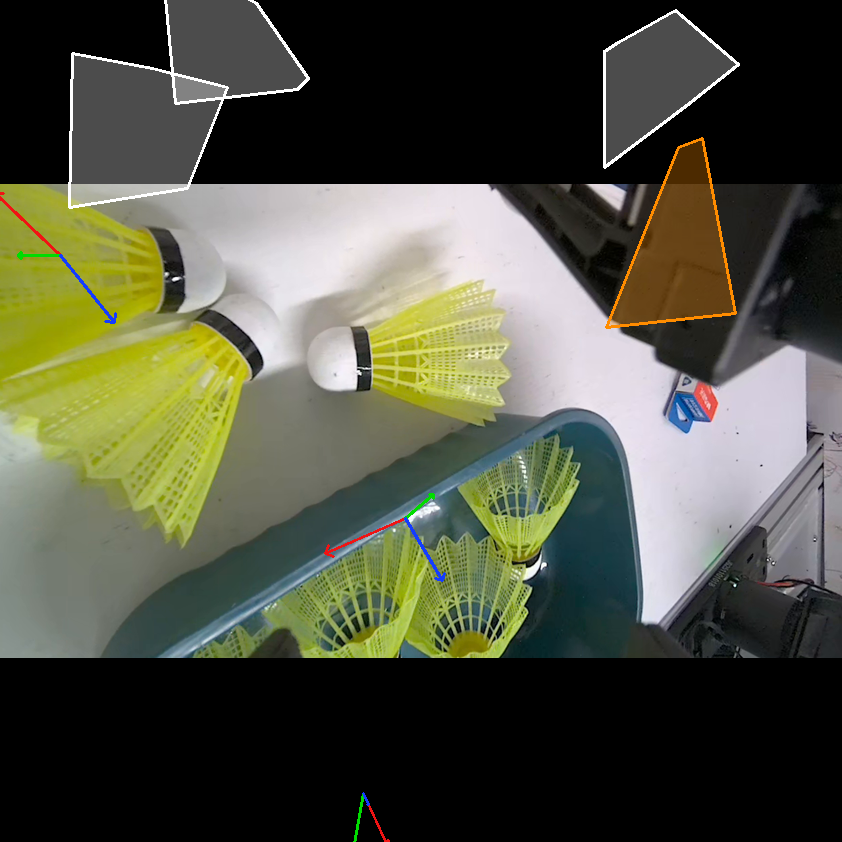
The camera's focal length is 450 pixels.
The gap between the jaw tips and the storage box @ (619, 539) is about 7 inches.
